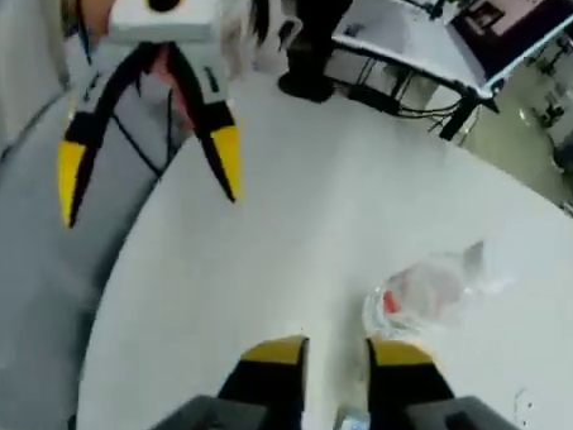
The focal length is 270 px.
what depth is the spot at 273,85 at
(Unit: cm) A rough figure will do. Around 45 centimeters.
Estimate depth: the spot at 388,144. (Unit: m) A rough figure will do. Around 0.41 meters.
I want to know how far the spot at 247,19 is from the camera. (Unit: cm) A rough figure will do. Around 49 centimeters.
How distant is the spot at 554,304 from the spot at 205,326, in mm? Around 582 millimeters.
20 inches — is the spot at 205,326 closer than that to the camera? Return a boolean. True
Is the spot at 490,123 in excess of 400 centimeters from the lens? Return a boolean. False
